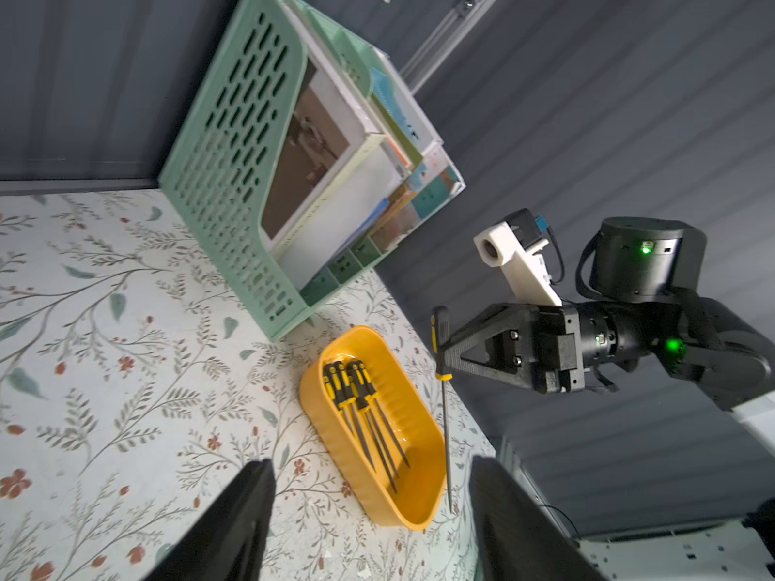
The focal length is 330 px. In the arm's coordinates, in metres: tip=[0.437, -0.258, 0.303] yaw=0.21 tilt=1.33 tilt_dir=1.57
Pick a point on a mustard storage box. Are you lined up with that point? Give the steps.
Mustard storage box: at (330, 443)
Spot straight below the gripper: (126, 575)
Error right in the picture: about 0.166 m
Error up in the picture: about 0.129 m
Picture right, in the arm's axes = (cos(yaw), sin(yaw)) = (cos(0.21), sin(0.21)) = (0.978, 0.208)
Picture up, in the arm's axes = (-sin(yaw), cos(yaw)) = (-0.208, 0.978)
Move = error right * picture right + error up * picture up = 0.166 * (0.978, 0.208) + 0.129 * (-0.208, 0.978) = (0.136, 0.161) m
Target = tip + move = (0.437, -0.258) + (0.136, 0.161) = (0.573, -0.097) m
Distance to move = sqrt(0.136^2 + 0.161^2) = 0.211 m
Lined up (within 0.02 m)? 0.211 >= 0.02, so no
